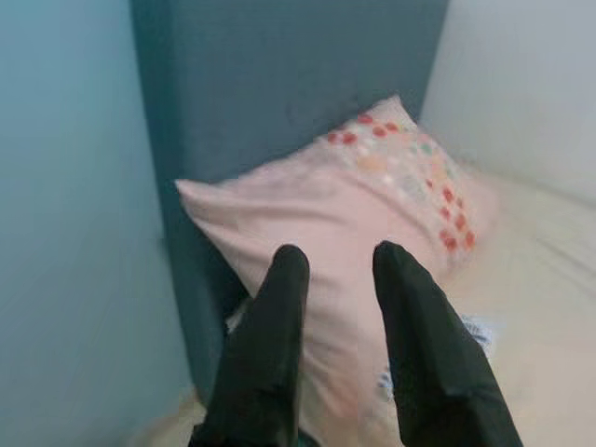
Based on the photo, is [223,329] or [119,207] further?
[223,329]

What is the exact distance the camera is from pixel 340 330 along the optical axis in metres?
0.483

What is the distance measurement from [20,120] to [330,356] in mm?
444

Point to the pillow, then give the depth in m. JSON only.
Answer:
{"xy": [362, 213], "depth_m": 0.560}

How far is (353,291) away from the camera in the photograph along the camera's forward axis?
1.620ft

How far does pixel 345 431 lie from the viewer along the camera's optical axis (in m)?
0.524

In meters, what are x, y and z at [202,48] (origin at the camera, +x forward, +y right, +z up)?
(0.441, -0.113, 0.204)

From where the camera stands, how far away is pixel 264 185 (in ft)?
1.801

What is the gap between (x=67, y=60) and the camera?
407mm

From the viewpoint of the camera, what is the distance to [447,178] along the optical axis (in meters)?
0.756

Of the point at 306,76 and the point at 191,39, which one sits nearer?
the point at 191,39

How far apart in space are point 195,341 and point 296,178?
393 millimetres

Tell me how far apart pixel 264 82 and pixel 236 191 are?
0.166 meters

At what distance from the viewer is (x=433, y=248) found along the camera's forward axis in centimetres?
62.9

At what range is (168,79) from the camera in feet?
1.468

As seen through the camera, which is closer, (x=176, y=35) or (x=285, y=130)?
(x=176, y=35)

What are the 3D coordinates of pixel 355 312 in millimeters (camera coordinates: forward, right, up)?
(487, 71, -114)

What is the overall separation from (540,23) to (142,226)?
974 mm
